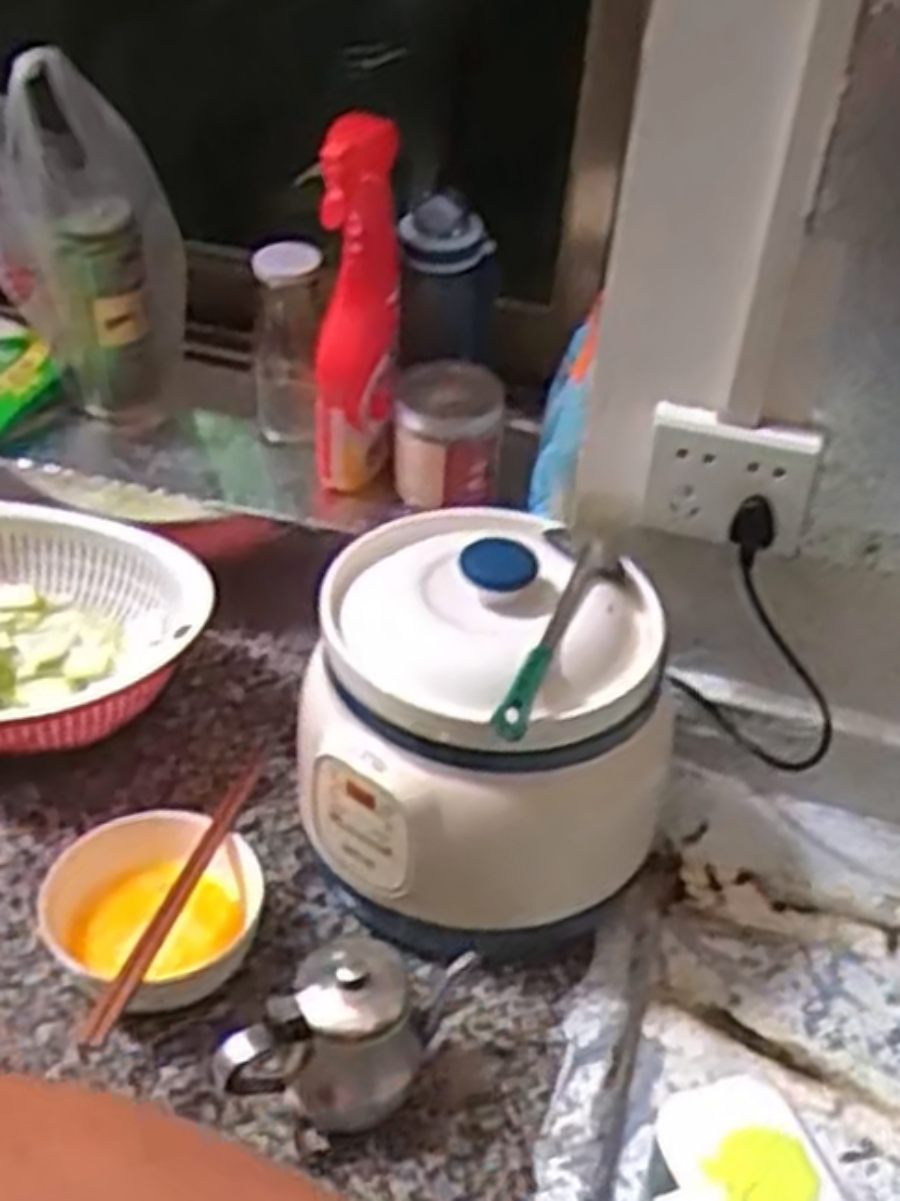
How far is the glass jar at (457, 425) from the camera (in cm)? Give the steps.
Edge pixels: (449, 359), (449, 506)
Real size: about 11.0 cm
Size in the image = 506 - 359 = 147 px
Focal length: about 1330 px
Depth = focal length * real size / size in the image = 1330 * 11.0 / 147 = 99.5 cm
